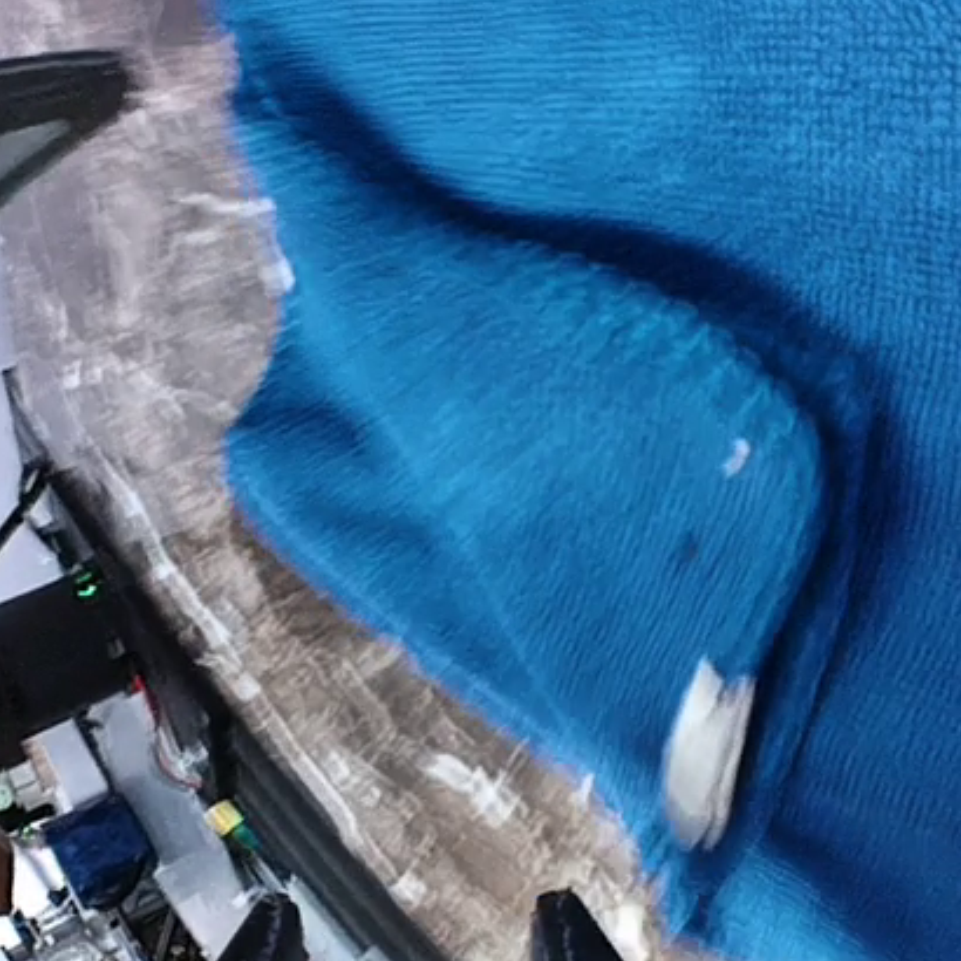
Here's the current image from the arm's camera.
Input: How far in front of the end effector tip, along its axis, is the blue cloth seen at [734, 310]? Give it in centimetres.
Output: Approx. 0.9 centimetres.
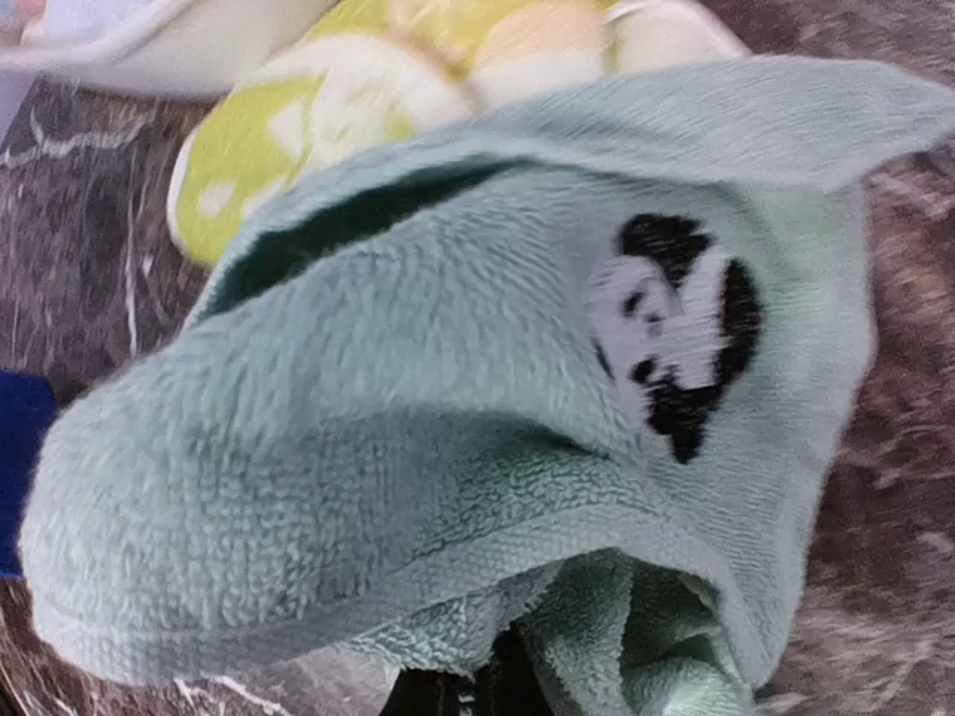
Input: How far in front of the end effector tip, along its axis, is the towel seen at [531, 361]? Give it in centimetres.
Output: Approx. 1.9 centimetres.
